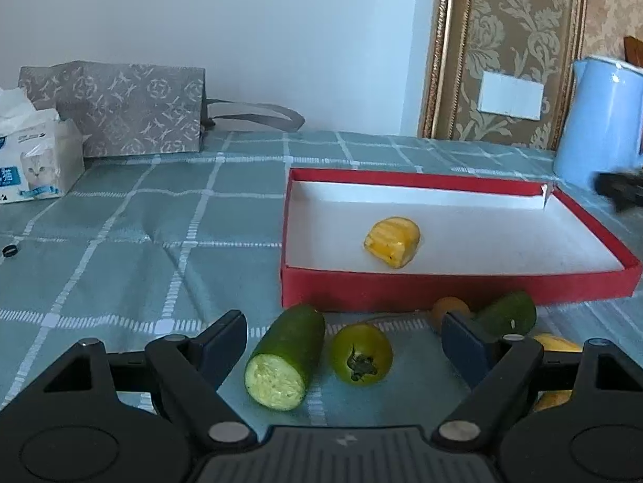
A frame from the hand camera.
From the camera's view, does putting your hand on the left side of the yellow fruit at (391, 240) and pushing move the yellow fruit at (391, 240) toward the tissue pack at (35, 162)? no
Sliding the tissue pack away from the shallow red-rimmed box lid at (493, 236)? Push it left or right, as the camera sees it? left
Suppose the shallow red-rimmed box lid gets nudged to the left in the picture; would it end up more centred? yes
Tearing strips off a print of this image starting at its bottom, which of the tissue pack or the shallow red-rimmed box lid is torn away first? the shallow red-rimmed box lid
